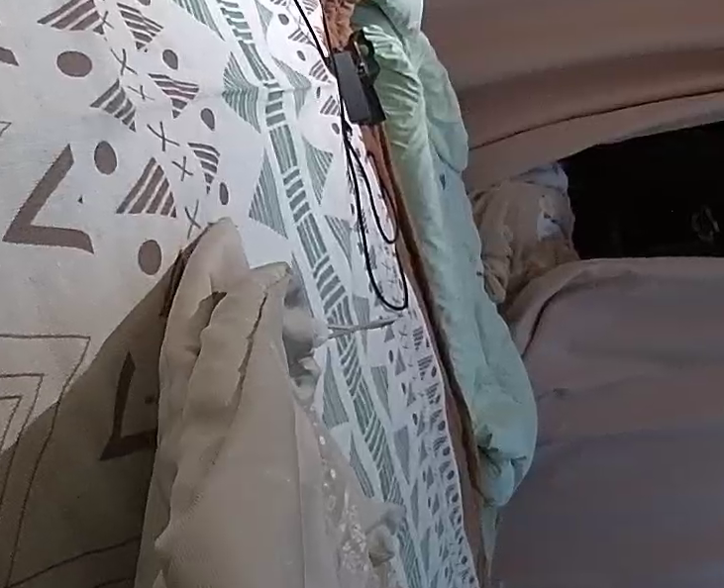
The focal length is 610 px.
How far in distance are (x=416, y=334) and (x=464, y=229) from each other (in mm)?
704

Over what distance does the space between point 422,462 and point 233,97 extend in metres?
0.542

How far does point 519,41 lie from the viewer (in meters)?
1.470

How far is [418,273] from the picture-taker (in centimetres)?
100.9

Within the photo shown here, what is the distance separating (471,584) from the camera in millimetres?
978

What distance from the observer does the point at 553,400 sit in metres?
1.718

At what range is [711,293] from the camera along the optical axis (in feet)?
4.954

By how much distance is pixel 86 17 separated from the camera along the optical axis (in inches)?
9.10

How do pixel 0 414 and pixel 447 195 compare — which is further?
pixel 447 195

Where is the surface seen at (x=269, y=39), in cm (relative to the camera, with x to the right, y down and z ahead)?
(-7.2, -24.3, 53.5)

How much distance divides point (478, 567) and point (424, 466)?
1.754ft

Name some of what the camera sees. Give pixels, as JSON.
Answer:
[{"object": "black cable", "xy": [366, 249]}, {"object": "beige garment", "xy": [227, 508]}]

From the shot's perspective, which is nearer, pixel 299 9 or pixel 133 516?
pixel 133 516

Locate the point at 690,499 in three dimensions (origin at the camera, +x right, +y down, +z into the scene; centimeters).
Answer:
(110.8, 57.0, 170.3)

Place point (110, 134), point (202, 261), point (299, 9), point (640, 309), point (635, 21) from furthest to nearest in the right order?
point (640, 309) > point (635, 21) > point (299, 9) > point (202, 261) > point (110, 134)

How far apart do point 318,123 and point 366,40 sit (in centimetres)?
46.7

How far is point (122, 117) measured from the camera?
24.2 centimetres

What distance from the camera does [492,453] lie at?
1.258m
